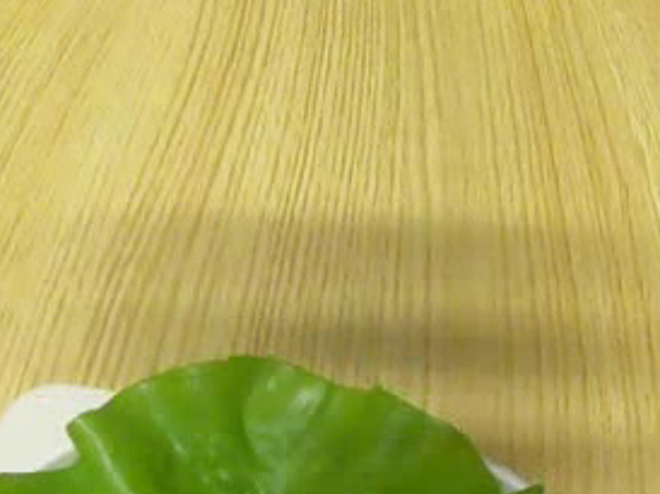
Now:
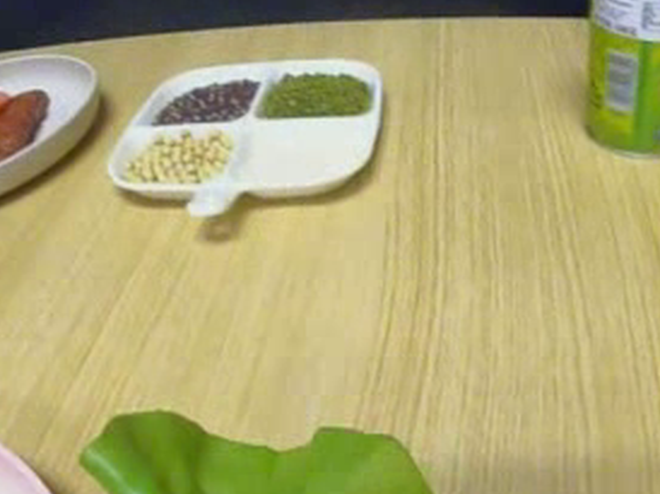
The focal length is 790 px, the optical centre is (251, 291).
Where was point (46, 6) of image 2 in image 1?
out of view
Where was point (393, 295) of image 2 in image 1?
[203, 53]
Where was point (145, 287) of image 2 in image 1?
out of view
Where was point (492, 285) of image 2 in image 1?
[326, 51]
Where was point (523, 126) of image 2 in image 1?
out of view
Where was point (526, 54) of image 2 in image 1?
out of view
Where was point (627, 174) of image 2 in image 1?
out of view
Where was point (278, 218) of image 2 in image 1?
out of view
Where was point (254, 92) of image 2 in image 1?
out of view
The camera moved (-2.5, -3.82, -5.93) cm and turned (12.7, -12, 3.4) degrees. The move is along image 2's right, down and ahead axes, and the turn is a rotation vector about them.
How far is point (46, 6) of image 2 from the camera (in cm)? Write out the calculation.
Same point in image 1: out of view, so can't triangulate
Depth ≈ 82.7 cm
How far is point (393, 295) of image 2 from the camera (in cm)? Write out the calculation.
Same point in image 1: (203, 53)
Lens distortion: too large to triangulate
Depth ≈ 34.4 cm
